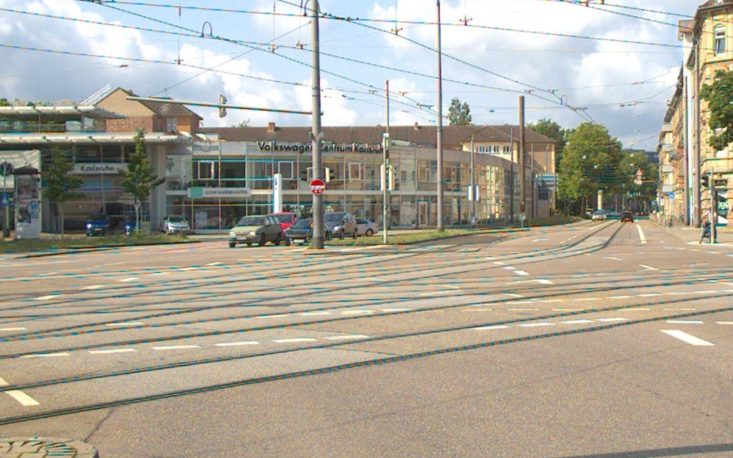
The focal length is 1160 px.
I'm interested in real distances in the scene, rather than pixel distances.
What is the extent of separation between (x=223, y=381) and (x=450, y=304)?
9285mm

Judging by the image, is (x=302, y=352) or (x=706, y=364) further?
(x=302, y=352)

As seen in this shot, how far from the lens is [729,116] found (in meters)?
74.9

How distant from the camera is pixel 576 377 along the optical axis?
1114cm

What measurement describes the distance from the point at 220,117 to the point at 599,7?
27.4 meters

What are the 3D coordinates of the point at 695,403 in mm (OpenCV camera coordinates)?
(2810, 1421, 9814)

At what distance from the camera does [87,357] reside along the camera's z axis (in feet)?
42.1

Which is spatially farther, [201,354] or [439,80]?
[439,80]

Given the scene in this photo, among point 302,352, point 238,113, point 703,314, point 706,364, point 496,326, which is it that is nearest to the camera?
point 706,364

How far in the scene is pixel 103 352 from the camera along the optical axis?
13.2 metres

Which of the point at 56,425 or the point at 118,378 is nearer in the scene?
the point at 56,425

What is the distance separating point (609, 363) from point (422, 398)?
290cm

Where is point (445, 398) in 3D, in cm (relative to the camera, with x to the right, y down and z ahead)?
(67, 138, 989)

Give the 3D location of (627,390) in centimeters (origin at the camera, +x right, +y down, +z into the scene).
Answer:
(237, 139, 1045)

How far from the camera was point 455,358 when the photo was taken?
41.1 feet

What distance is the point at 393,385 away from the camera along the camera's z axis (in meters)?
10.6

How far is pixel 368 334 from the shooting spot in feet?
48.8

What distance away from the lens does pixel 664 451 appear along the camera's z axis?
7.75 meters

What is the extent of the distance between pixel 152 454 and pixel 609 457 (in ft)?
9.84

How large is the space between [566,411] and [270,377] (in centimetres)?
312

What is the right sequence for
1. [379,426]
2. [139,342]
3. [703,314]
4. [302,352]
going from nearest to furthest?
[379,426] < [302,352] < [139,342] < [703,314]

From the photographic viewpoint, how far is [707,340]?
14044 millimetres

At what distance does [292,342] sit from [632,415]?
18.8ft
